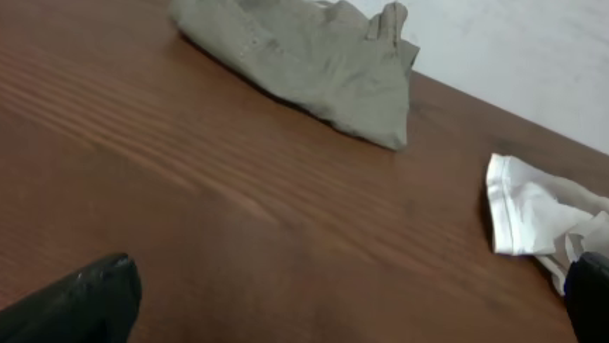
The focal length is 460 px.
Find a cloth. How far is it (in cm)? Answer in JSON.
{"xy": [329, 58], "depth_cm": 46.2}
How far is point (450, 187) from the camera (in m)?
0.440
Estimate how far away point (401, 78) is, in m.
0.482
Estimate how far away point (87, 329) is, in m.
0.078
